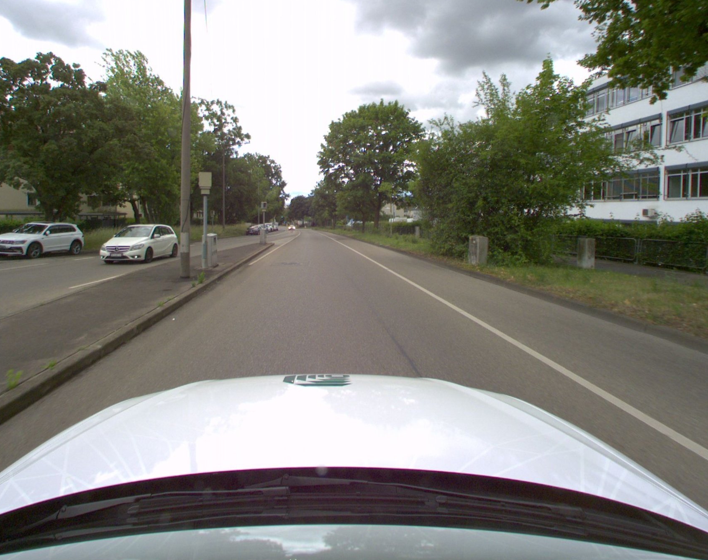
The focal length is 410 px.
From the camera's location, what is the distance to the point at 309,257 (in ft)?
57.1

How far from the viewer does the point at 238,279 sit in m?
10.8

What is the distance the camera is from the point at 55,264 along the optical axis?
1434cm

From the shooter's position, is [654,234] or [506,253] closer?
[506,253]

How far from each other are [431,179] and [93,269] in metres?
12.7

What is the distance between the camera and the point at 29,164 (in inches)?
748

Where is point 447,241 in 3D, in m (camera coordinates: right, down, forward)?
(3.31, -1.41, 15.14)

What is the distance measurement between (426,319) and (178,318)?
12.9ft

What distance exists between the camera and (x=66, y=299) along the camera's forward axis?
7.24 meters

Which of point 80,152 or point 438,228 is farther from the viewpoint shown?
point 80,152

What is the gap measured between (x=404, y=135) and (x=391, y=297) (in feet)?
110

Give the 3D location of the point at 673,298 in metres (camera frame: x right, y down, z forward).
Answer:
(5.31, 0.24, 7.57)

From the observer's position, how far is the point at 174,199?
3579cm

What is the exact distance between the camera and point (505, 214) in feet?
46.4

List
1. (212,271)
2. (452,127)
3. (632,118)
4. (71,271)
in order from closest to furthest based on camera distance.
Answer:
1. (212,271)
2. (71,271)
3. (452,127)
4. (632,118)

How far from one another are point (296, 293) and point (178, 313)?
2.76 m

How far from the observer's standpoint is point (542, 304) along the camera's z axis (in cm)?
809

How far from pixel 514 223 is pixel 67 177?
22.8 metres

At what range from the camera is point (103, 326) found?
17.4 ft

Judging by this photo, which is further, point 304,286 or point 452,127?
point 452,127

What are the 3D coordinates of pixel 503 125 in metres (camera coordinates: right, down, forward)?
(4.47, -4.63, 12.30)

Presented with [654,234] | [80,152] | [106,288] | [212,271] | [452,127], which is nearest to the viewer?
[106,288]

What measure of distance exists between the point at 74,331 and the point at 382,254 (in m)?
15.5
